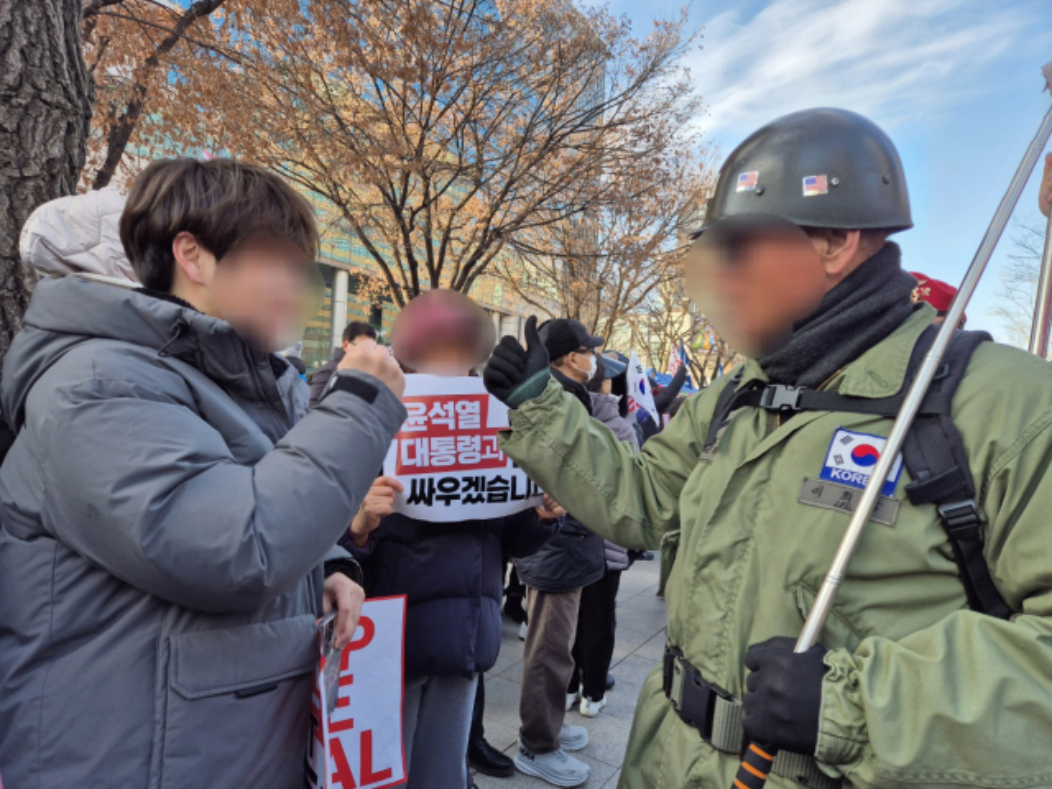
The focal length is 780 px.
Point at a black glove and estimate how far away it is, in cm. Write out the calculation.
Location: (784, 696)
Edges: (781, 638), (786, 750)
Size in pixels = sqrt((786 - 781)^2 + (750 - 638)^2) = 112 px
Real size ≈ 13.3 cm
Depth = focal length * real size / size in pixels = 780 * 13.3 / 112 = 92.6 cm
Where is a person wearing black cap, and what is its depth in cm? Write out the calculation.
Location: (617, 562)
Edges: (590, 717), (613, 359)
Size in pixels = sqrt((613 - 590)^2 + (717 - 359)^2) = 359 px
Real size ≈ 133.8 cm
Depth = focal length * real size / size in pixels = 780 * 133.8 / 359 = 290.7 cm
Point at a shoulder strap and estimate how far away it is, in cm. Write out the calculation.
Location: (952, 475)
Edges: (929, 327), (975, 610)
Size in pixels = sqrt((975 - 929)^2 + (610 - 327)^2) = 287 px
Real size ≈ 35.0 cm
Depth = focal length * real size / size in pixels = 780 * 35.0 / 287 = 95.1 cm
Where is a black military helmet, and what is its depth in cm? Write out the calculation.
Location: (816, 175)
Edges: (720, 175), (903, 175)
Size in pixels = 903 - 720 = 183 px
Real size ≈ 27.6 cm
Depth = focal length * real size / size in pixels = 780 * 27.6 / 183 = 117.6 cm
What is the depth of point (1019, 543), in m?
0.91
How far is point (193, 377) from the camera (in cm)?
105.0
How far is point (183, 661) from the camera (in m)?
0.98
